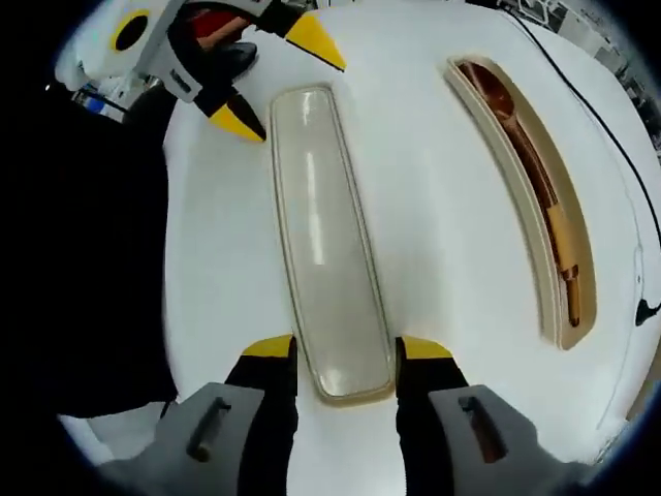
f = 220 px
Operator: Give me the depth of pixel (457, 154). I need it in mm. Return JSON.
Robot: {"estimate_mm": 126}
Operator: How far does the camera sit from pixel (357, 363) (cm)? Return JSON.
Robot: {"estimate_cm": 11.6}
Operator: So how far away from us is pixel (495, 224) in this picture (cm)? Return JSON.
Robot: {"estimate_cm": 11.6}
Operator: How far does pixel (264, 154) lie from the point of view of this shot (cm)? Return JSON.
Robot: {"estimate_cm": 15.7}
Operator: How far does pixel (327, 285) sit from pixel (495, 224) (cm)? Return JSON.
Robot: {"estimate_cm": 11.4}
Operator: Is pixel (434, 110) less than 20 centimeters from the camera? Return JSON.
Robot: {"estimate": true}
